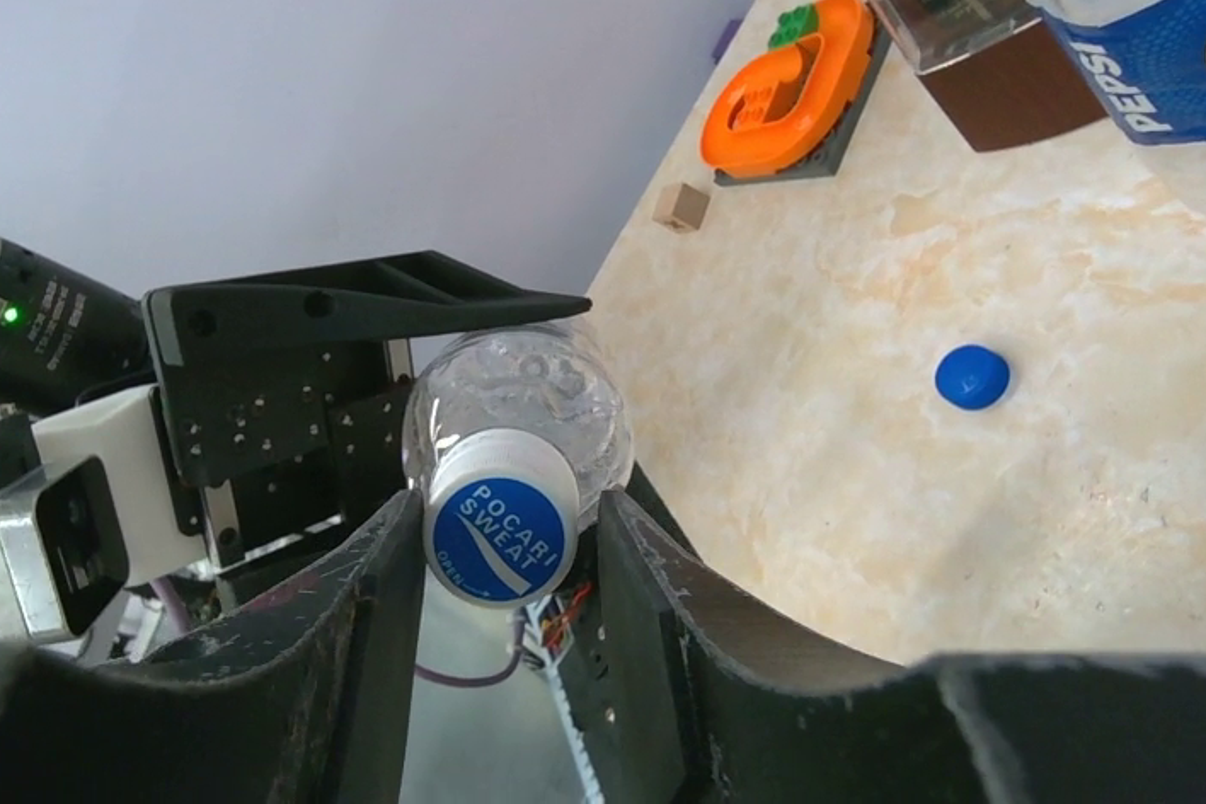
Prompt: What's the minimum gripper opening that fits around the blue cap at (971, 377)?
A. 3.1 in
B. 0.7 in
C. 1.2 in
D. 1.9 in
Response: C. 1.2 in

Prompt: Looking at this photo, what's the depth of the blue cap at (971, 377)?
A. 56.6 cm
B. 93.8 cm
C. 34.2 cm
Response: C. 34.2 cm

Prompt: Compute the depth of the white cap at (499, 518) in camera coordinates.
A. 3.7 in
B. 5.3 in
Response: B. 5.3 in

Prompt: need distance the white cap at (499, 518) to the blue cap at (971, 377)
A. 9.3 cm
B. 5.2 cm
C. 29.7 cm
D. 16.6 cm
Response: C. 29.7 cm

